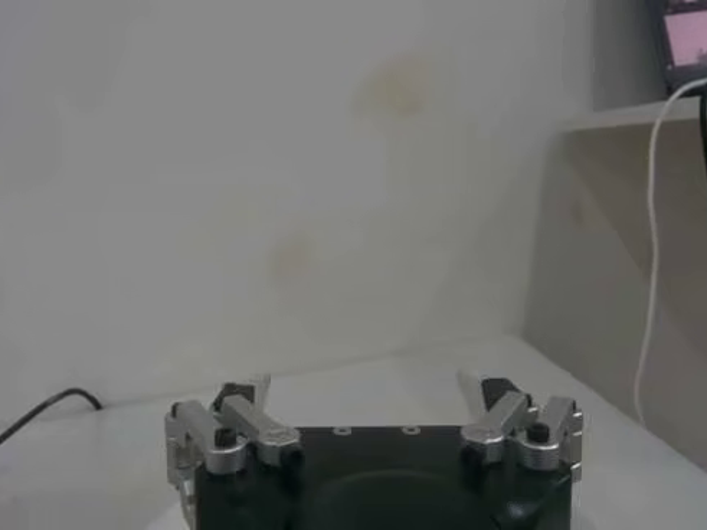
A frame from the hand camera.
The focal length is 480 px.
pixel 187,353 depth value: 58.8 centimeters.
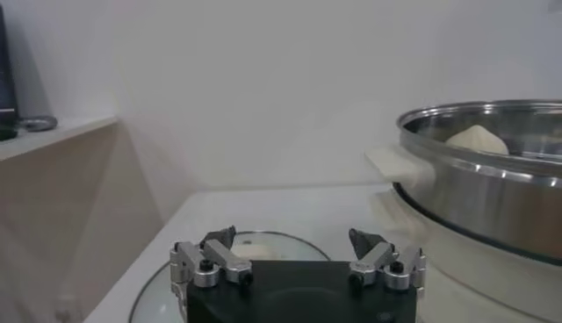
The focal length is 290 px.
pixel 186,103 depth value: 66.8 centimeters.
